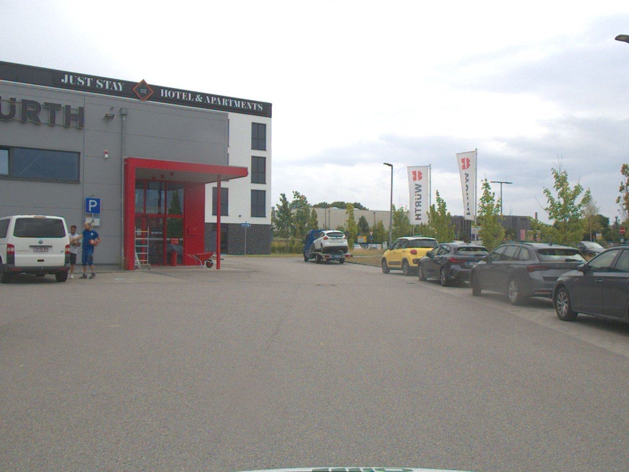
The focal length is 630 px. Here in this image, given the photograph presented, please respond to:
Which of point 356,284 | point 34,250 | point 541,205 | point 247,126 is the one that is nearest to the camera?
point 34,250

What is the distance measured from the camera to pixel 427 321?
467 inches

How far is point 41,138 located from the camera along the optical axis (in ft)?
80.3

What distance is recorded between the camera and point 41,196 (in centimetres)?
2446

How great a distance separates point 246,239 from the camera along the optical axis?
62.5m

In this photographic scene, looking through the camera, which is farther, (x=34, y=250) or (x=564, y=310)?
(x=34, y=250)

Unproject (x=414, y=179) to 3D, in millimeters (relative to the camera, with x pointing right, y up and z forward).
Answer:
(7053, 3771, 44517)

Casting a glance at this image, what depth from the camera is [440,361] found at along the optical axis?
794 centimetres

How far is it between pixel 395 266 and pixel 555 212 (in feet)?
24.2

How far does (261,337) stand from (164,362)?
224 centimetres

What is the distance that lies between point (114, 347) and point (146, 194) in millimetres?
23064

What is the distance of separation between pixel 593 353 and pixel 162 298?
33.4 ft

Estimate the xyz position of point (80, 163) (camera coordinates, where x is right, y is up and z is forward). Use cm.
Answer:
(-927, 272, 2535)

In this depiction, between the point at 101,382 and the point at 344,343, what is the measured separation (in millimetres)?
3694

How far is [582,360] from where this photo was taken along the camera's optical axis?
8.10m

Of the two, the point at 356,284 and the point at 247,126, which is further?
the point at 247,126

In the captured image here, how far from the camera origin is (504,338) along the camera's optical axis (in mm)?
9890

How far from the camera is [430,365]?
297 inches

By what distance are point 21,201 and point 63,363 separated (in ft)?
60.7

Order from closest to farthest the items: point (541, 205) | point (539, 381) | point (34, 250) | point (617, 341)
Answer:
point (539, 381) < point (617, 341) < point (34, 250) < point (541, 205)

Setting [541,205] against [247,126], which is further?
[247,126]

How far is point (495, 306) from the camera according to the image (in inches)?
584

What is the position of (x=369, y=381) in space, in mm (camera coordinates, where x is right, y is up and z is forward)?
(589, -1482, 6769)
